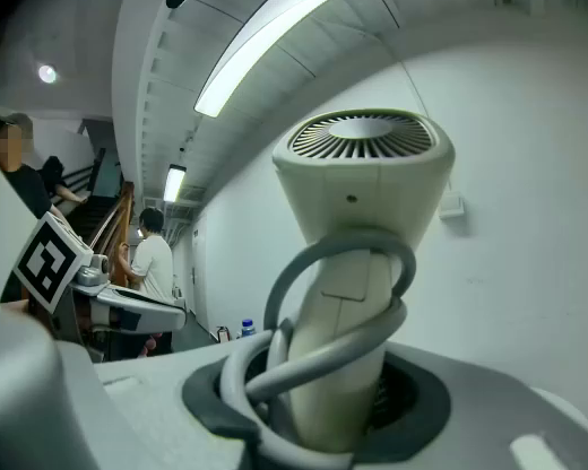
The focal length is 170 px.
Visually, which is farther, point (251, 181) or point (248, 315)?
point (251, 181)

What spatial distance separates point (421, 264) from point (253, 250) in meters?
1.253

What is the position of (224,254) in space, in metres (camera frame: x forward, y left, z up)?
(2.020, 0.846, -0.229)

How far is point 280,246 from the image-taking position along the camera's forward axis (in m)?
1.184

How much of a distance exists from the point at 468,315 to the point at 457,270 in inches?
6.74

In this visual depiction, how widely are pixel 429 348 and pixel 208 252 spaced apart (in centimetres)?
282.4

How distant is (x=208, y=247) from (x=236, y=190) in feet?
3.935

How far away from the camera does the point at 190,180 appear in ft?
9.082

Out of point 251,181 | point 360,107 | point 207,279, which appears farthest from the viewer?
point 207,279

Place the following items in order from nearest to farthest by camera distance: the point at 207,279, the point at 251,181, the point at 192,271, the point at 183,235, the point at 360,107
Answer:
the point at 360,107 → the point at 251,181 → the point at 207,279 → the point at 192,271 → the point at 183,235

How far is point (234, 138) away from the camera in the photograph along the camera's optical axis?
1925 mm

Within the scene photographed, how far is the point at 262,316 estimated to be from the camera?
1299mm

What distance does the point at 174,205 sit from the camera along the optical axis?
3.327m

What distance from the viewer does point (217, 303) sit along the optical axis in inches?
85.15

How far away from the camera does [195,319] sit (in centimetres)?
341.4

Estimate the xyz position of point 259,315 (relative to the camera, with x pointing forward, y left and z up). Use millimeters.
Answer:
(1337, 302, -670)

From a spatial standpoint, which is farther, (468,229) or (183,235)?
(183,235)

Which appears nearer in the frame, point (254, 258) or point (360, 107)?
point (360, 107)

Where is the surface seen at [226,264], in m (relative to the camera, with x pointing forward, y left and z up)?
(1.939, 0.791, -0.339)

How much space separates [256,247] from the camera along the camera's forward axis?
1.450m

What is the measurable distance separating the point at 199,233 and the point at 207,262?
0.871 m

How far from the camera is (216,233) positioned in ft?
7.605

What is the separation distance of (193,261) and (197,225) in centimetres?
77.5
